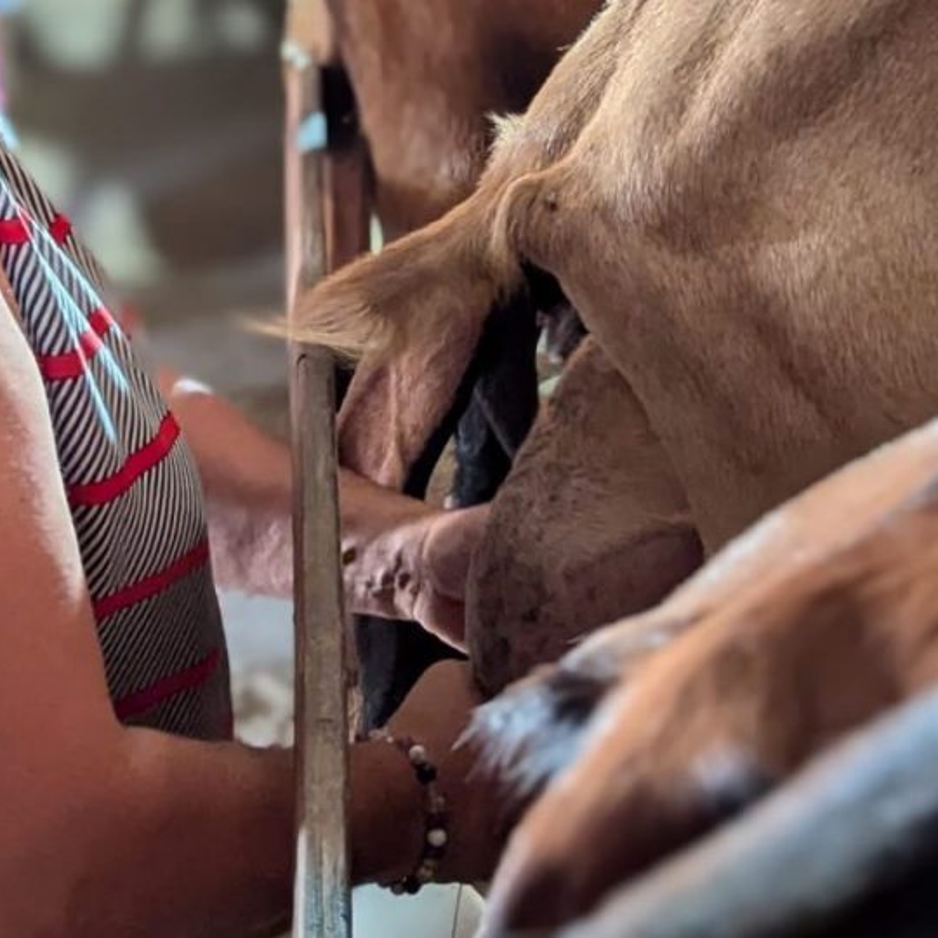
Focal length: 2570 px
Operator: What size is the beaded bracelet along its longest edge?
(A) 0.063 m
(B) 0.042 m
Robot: A
